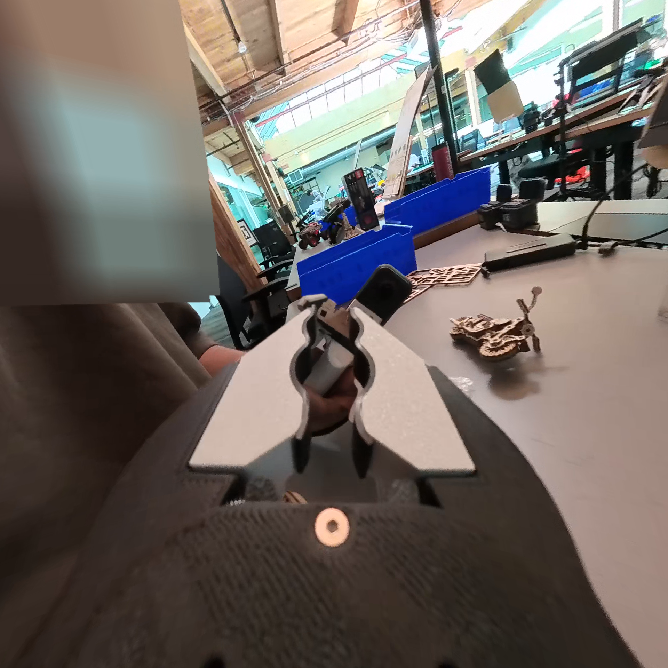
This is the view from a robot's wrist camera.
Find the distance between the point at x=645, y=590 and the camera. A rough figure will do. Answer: 14 centimeters
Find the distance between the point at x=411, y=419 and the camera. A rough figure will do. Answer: 7 centimeters
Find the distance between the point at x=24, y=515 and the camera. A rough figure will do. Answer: 17 centimeters
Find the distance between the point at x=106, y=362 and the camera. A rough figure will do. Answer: 24 centimeters
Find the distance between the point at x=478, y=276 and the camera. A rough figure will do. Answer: 52 centimeters
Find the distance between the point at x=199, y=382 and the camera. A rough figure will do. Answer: 32 centimeters
